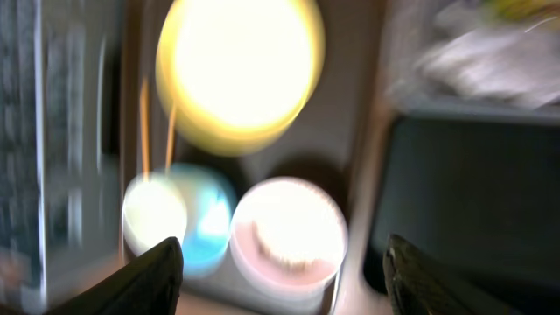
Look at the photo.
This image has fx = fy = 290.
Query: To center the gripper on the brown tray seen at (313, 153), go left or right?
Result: right
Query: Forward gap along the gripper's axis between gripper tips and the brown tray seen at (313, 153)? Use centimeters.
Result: 21.7
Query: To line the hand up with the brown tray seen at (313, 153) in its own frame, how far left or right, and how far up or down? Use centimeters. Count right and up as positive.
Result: [3.9, -5.7]
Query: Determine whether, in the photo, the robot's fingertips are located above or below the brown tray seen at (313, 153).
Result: below
